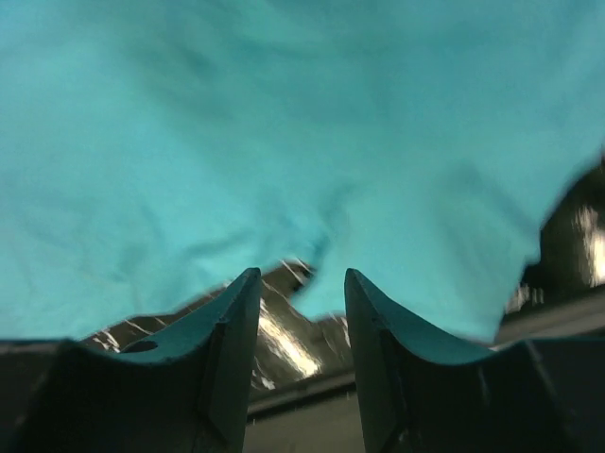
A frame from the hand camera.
Work out how far the spot at <235, 417> is from the camera's viewpoint. Tell me briefly.
Answer:
Estimated at 9.9 cm.
Between the spot at <235, 417> and the spot at <390, 14>, how far is it? Tell me briefly.
Answer:
Around 18.2 cm, point to point.
What depth does the camera see the spot at <28, 302> at? Tell me briefly.
Answer:
About 29.0 cm from the camera.
I want to know how far the spot at <325, 344> is from the camera. Answer in a sentence.
Answer:
That's 30.8 cm.
Could you check which is nearer to the camera, the spot at <386, 48> or the spot at <258, 178>? Answer in a sentence.
Answer:
The spot at <386, 48> is closest.
Let me check the distance from the spot at <386, 48> to the spot at <318, 288>. Tell me briefly.
Answer:
Best guess: 16.4 cm.
From this vantage point, how far off is the spot at <390, 14>? Answer in a sentence.
Answer:
That's 17.5 cm.
